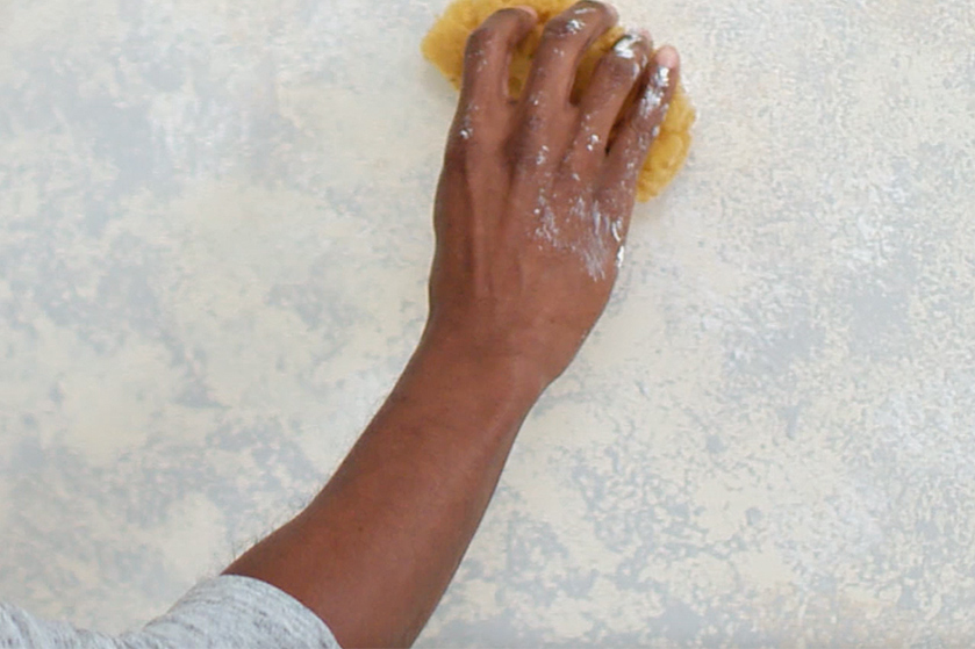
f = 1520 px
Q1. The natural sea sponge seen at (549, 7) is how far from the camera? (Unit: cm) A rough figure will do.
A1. Around 72 centimetres.

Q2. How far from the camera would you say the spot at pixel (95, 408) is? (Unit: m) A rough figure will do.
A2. 0.70 metres, roughly.

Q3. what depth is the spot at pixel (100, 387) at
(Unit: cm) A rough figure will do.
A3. Around 70 centimetres.

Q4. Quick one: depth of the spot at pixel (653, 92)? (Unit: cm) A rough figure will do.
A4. The depth is 70 centimetres.

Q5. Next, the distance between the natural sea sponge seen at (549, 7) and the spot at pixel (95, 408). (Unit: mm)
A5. 281 millimetres

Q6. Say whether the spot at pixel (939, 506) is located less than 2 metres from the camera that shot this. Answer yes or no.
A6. Yes.

